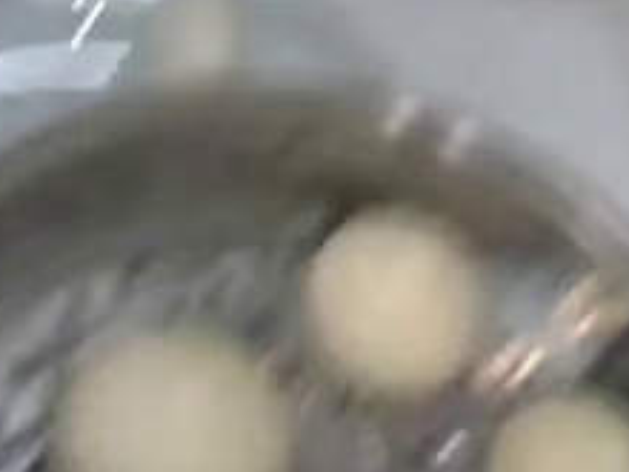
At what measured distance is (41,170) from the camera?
12.82 inches

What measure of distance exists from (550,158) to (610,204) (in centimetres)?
5.3

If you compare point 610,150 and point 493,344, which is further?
point 610,150

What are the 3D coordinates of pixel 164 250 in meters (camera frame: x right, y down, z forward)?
(-0.055, 0.006, 0.387)

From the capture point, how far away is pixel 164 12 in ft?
2.141

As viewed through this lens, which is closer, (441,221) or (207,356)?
(207,356)

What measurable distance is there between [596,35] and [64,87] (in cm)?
40.3

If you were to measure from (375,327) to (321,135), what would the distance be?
7.7 cm

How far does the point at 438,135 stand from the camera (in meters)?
0.376

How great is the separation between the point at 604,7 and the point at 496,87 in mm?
167

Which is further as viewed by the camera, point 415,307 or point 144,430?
point 415,307

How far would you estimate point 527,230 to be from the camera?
37.9cm

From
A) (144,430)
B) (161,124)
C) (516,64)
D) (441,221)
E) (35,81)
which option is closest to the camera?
(144,430)

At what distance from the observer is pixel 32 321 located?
1.168 ft

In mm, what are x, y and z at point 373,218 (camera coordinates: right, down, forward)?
(25, -7, 389)

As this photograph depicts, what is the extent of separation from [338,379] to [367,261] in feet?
0.151

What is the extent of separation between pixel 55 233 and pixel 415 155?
0.134 meters

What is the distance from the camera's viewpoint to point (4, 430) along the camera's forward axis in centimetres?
33.4

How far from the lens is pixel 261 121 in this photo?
368mm

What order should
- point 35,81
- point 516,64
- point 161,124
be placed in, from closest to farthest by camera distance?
point 161,124 < point 35,81 < point 516,64

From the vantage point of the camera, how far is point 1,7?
644 millimetres

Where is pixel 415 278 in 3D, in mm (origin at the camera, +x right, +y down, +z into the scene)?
(39, 16, 364)

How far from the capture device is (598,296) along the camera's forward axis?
357 mm
